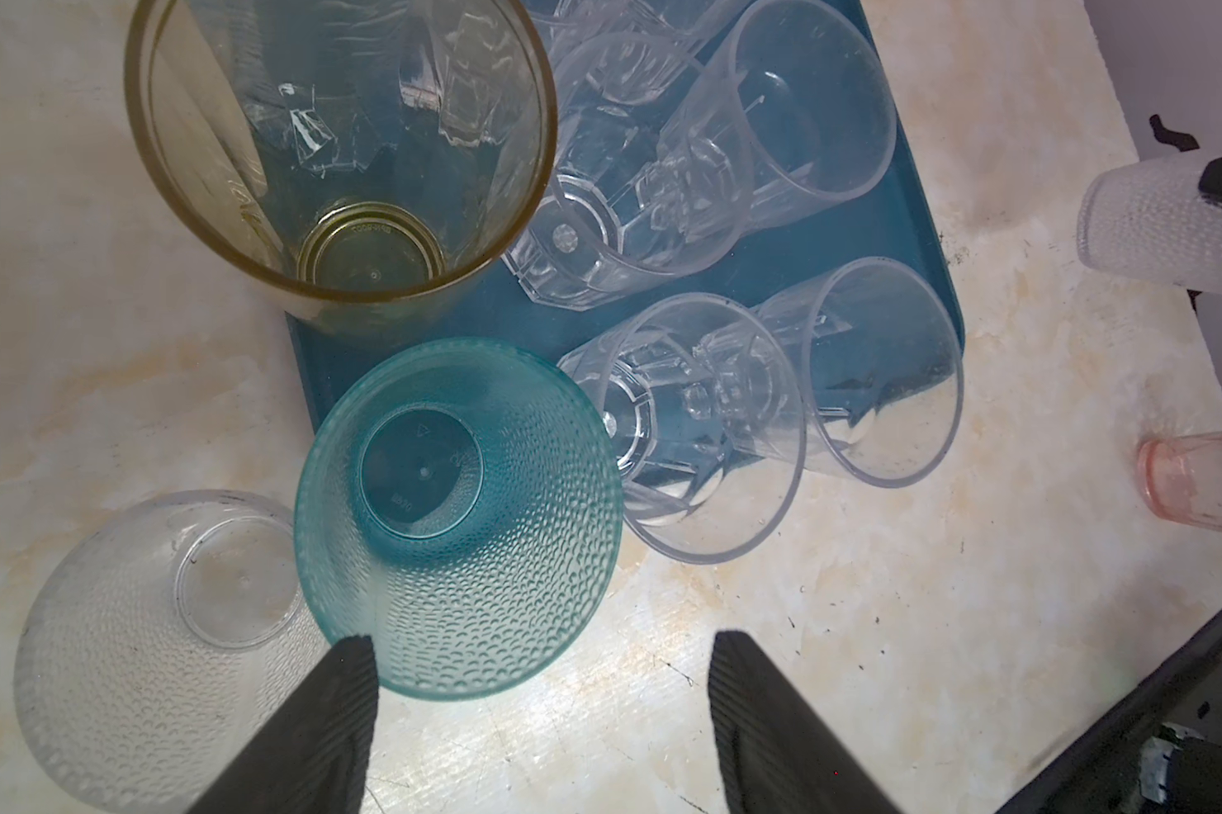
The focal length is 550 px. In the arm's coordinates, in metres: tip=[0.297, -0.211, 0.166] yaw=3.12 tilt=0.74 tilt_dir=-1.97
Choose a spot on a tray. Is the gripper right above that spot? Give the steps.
Tray: pixel (884, 224)
Where the gripper would land: (429, 564)
Gap right in the picture ~ 0.283 m
Gap up in the picture ~ 0.180 m
Picture right, in the arm's axes = (cos(yaw), sin(yaw)) = (cos(3.12), sin(3.12)) = (-1.000, 0.022)
Picture up, in the arm's axes = (-sin(yaw), cos(yaw)) = (-0.022, -1.000)
Move = gap right * picture right + gap up * picture up = 0.283 * (-1.000, 0.022) + 0.180 * (-0.022, -1.000) = (-0.287, -0.174) m
New position = tip + move = (0.297, -0.211) + (-0.287, -0.174) = (0.010, -0.385) m
Length of the move = sqrt((-0.287)**2 + (-0.174)**2) = 0.336 m
Lined up (within 0.02 m)? 0.336 >= 0.02, so no
